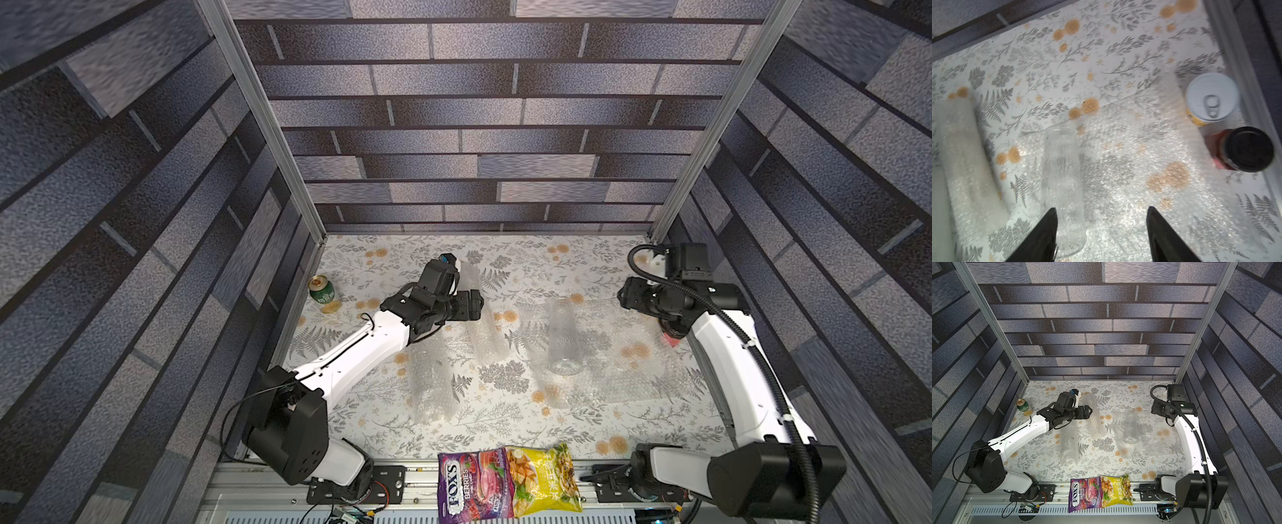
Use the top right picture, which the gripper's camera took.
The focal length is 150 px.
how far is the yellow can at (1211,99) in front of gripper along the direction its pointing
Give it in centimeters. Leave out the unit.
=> 16.7
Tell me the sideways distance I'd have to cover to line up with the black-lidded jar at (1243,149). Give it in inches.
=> right: 7.4
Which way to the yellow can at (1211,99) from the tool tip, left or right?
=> right
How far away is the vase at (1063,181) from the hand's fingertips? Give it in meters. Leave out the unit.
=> 0.252
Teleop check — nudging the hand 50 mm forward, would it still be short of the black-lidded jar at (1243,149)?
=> Yes.
